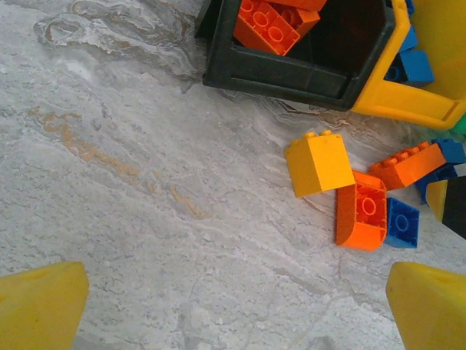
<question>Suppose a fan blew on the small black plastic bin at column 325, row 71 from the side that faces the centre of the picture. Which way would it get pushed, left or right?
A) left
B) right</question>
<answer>B</answer>
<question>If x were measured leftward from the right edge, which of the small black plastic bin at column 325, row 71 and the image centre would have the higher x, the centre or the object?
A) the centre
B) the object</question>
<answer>A</answer>
